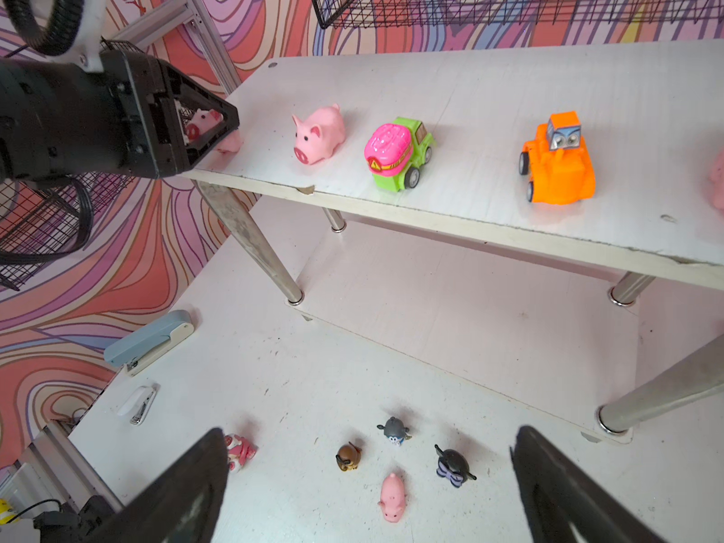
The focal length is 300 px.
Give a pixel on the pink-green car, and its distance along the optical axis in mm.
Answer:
(397, 152), 187 mm

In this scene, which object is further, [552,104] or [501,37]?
[501,37]

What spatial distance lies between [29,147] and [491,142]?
277 millimetres

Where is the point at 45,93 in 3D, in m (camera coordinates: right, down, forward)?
(-0.171, -0.090, 0.168)

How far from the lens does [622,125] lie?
0.642 feet

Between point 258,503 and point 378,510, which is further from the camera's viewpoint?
point 258,503

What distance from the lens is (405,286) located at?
505 mm

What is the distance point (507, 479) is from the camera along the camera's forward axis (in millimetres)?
391

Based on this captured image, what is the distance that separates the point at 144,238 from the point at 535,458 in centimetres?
78.9

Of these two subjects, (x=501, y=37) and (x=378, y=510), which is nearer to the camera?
(x=378, y=510)

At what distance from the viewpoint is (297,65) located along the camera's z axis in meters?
0.377

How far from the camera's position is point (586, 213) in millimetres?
164

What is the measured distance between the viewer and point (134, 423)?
1.830 feet

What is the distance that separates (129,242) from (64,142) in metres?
0.566

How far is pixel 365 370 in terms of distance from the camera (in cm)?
51.3

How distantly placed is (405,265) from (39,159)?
440 mm

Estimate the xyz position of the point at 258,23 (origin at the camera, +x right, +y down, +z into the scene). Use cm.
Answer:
(-20.3, -45.5, 60.1)

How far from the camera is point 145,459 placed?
520mm
